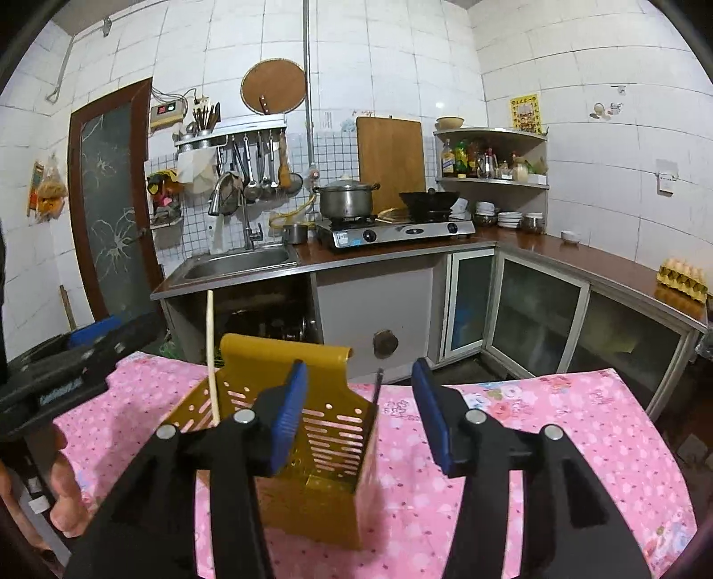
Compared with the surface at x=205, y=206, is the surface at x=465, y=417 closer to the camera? yep
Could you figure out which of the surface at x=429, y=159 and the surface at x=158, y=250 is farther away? the surface at x=429, y=159
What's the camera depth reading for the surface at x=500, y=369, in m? 1.32 meters
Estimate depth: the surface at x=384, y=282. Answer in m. 1.15 meters
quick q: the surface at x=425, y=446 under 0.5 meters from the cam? yep
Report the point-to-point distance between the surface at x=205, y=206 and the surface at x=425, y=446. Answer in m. 1.45 meters
